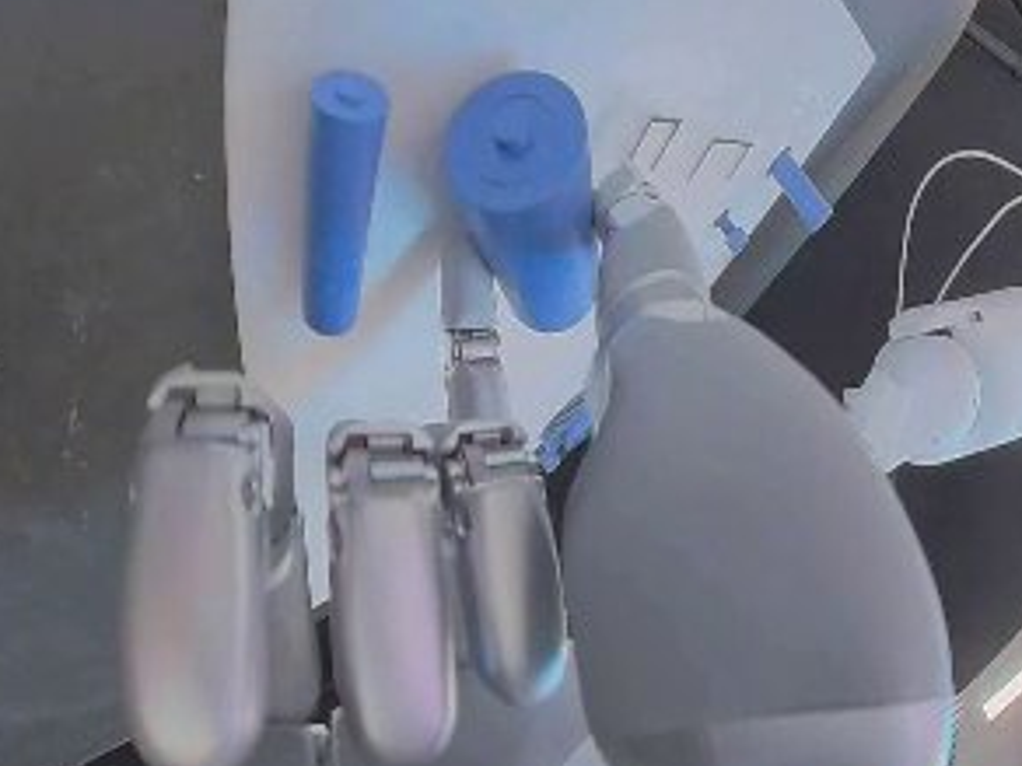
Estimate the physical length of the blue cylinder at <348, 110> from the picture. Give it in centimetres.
~4.9 cm.
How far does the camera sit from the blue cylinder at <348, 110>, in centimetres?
~7.2 cm.
